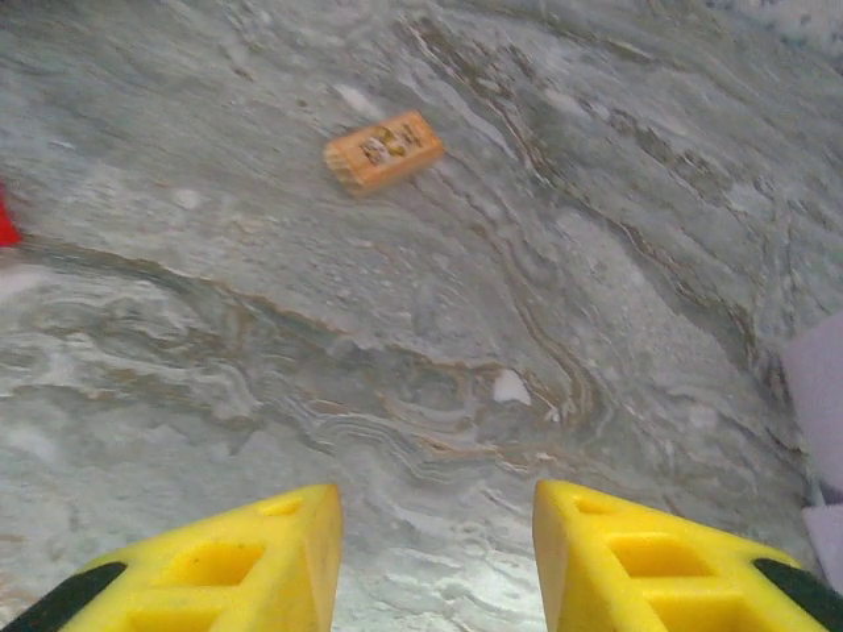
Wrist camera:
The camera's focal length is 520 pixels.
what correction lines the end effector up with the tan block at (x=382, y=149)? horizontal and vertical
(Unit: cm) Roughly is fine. 3 left and 3 up
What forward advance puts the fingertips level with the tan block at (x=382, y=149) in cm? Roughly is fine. 21
